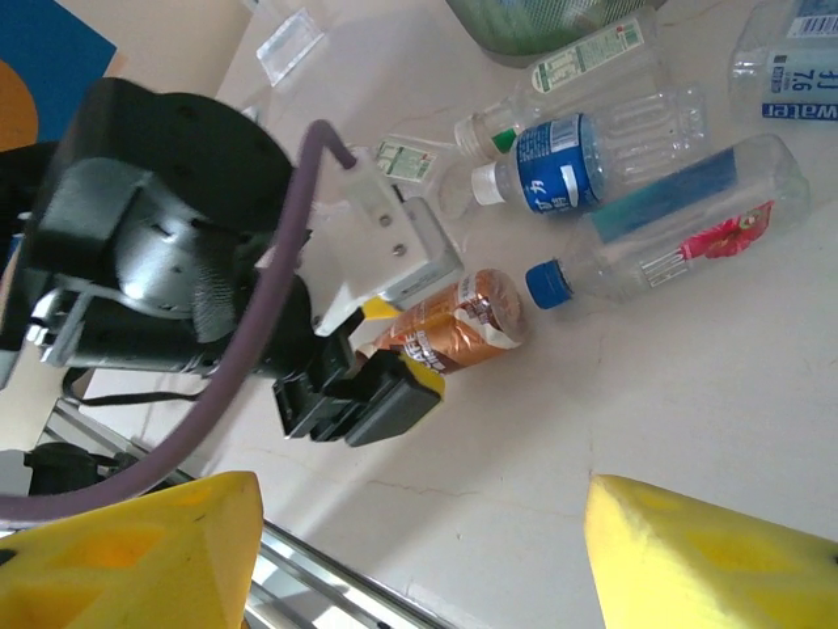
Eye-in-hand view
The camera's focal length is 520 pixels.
Imagine someone sliding the blue cap @ <547, 287> over to the blue-capped bottle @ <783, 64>. Right or left, in the image?
A: right
B: left
A
Up or down: where is the blue-capped bottle in the image relative to the blue cap @ <547, 287>?
A: up
B: down
A
